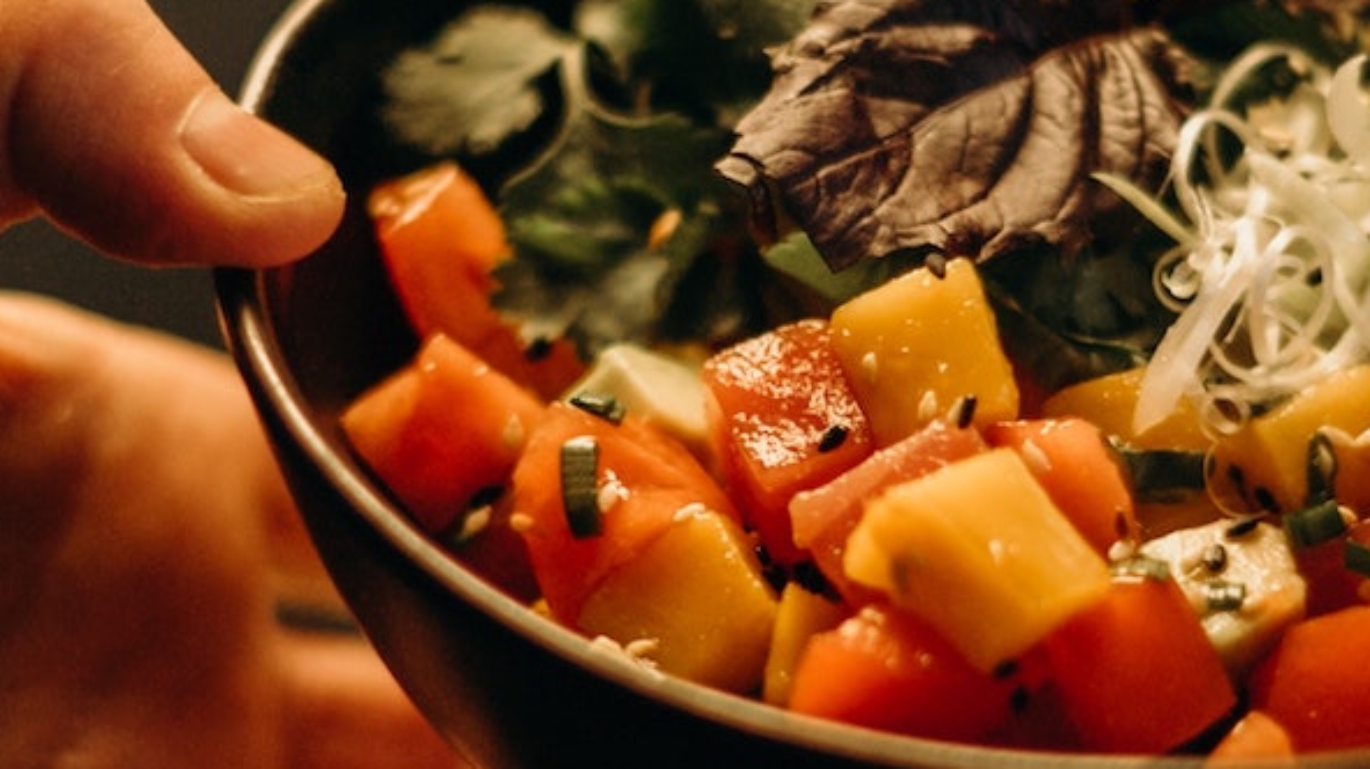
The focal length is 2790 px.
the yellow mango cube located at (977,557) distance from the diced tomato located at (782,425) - 4 cm
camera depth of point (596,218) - 30 cm
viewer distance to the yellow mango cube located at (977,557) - 24 cm
